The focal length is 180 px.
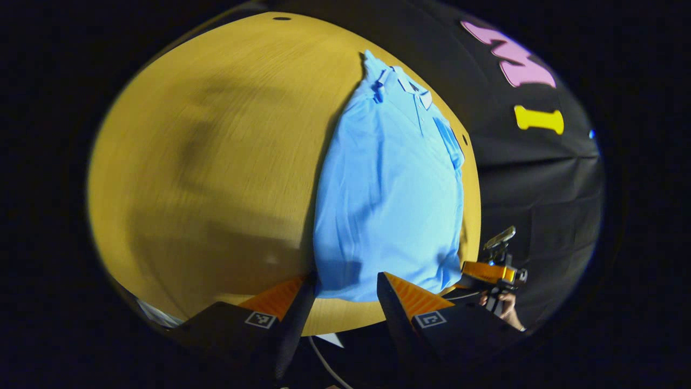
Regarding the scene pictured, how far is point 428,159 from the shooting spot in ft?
0.918

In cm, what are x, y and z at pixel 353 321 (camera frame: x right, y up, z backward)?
(0.4, -14.6, -13.9)

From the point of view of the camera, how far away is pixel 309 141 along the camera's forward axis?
14.1 cm

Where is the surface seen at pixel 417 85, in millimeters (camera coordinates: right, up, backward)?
(192, 362, -367)

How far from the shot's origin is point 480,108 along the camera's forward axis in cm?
45.4

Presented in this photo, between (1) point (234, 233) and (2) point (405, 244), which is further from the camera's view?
(2) point (405, 244)

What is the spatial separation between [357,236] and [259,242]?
3.21 inches

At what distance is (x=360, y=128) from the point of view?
17.9cm

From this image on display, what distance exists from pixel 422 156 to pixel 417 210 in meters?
0.110

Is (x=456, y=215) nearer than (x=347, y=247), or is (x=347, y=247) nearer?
(x=347, y=247)

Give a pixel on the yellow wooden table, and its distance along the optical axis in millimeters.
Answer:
(216, 162), 92 millimeters

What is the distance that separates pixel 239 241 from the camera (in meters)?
0.095

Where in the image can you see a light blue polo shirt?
(388, 189)

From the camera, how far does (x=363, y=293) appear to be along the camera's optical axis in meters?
0.145

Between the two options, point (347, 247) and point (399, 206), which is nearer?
point (347, 247)

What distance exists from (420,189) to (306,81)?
0.222m

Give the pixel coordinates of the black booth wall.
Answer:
(540, 178)

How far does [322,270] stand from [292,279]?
0.081 ft

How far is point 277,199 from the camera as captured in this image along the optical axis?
0.118 meters

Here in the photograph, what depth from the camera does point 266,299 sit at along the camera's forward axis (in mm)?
80
